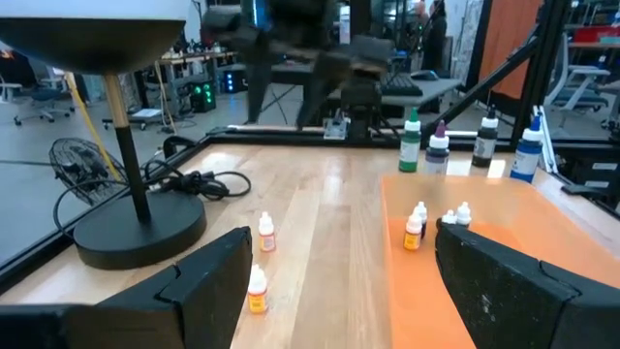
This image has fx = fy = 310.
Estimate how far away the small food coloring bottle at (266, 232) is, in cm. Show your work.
Actual span ≈ 4.8 cm
Edges: (265, 211), (268, 251)
Span in pixels = √((268 − 265)² + (251 − 211)²) = 40 px
Distance = focal length × actual span ÷ span in pixels = 310 × 4.8 ÷ 40 = 37.2 cm
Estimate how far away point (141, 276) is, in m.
0.340
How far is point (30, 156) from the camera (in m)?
3.074
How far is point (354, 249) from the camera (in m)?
0.385
